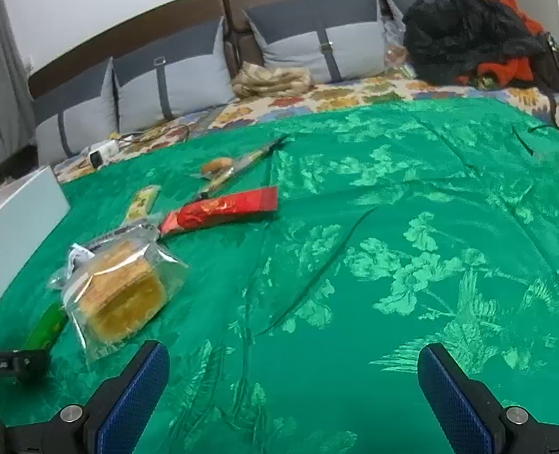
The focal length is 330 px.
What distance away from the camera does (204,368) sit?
0.673 ft

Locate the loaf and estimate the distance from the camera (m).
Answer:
[124, 292], 0.229 m

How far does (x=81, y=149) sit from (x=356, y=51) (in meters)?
1.34

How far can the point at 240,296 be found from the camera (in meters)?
0.26

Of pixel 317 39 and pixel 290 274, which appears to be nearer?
pixel 290 274

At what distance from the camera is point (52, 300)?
314mm

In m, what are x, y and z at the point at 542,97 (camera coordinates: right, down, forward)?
(0.903, -0.478, 0.812)

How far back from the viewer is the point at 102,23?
4.385ft

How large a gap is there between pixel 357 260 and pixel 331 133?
31.6cm

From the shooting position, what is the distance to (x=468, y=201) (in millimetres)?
291

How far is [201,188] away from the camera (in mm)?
455

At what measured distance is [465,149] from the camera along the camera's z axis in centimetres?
38.8

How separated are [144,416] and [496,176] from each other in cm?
39.2

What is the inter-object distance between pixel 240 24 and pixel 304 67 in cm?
40.8

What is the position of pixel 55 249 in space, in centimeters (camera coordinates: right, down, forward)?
(-34.7, 2.7, 42.7)

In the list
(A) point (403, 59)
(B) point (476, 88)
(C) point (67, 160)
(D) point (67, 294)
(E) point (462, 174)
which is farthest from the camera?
(C) point (67, 160)

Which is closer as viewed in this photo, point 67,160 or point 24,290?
point 24,290

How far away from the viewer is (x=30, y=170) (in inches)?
59.51
